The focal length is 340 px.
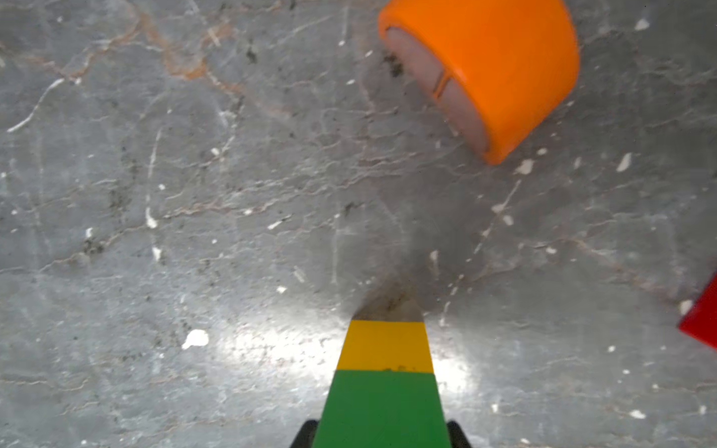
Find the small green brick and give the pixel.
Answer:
(379, 412)

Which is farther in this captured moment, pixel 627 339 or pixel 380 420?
pixel 627 339

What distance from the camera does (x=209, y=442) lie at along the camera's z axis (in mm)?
155

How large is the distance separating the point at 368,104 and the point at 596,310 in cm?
11.9

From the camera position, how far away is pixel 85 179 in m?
0.147

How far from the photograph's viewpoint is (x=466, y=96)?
9.7cm

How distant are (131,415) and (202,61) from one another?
148mm

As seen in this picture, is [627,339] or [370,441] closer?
[370,441]

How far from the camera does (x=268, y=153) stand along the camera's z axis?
0.137 metres

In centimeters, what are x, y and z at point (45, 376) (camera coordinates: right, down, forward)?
(-14.1, 6.5, 16.1)

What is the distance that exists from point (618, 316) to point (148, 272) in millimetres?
196

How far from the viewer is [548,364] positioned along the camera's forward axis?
0.134 m

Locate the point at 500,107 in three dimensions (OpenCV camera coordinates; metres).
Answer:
(0.040, -0.030, 0.094)

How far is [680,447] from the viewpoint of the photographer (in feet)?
0.430

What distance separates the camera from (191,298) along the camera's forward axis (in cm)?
14.8

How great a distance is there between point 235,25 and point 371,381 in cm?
12.7

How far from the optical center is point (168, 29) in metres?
0.136

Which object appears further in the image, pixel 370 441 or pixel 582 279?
pixel 582 279

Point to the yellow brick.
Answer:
(384, 344)
